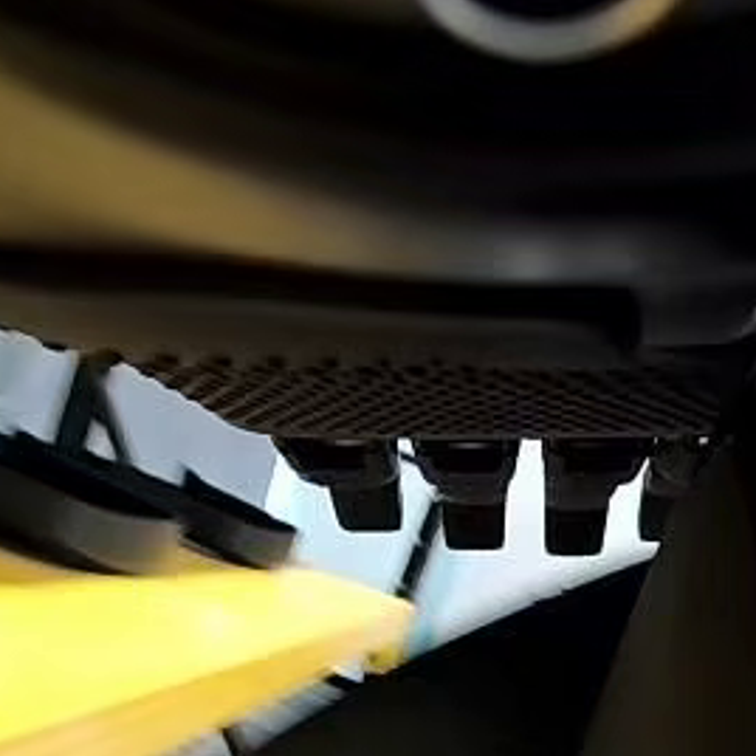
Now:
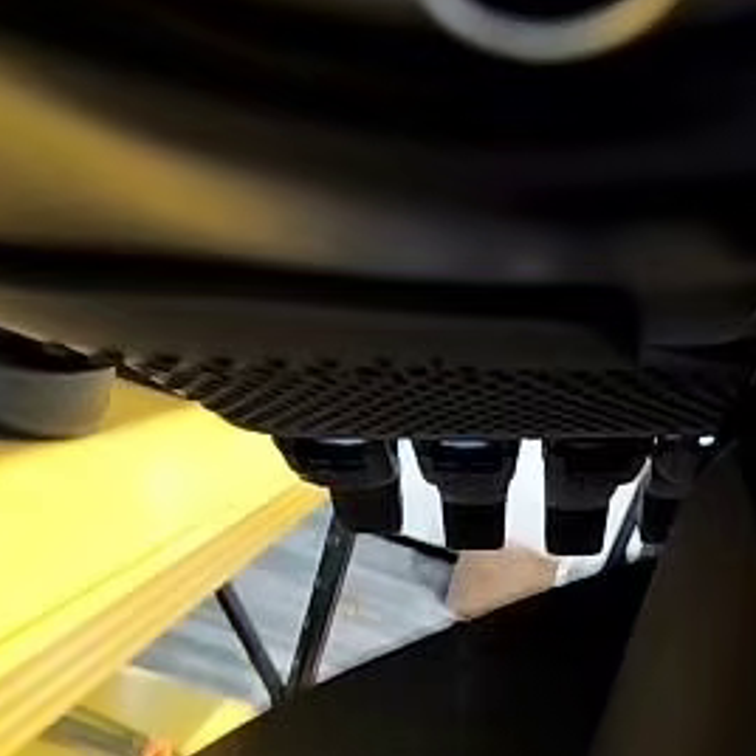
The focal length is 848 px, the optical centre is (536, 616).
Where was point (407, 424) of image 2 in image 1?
on the gripper
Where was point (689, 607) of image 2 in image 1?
on the gripper
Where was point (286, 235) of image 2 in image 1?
on the gripper
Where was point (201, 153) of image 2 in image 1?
on the gripper
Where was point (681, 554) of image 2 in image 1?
on the gripper
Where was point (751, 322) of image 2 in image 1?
on the gripper
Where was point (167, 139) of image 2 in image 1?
on the gripper
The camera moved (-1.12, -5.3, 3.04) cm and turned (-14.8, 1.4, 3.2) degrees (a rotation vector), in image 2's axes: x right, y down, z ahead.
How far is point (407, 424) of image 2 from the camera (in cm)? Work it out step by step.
Same point in image 1: it moves with the camera, so can't triangulate
Estimated depth ≈ 9.0 cm
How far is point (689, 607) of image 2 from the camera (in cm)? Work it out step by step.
Same point in image 1: it moves with the camera, so can't triangulate
Estimated depth ≈ 6.3 cm
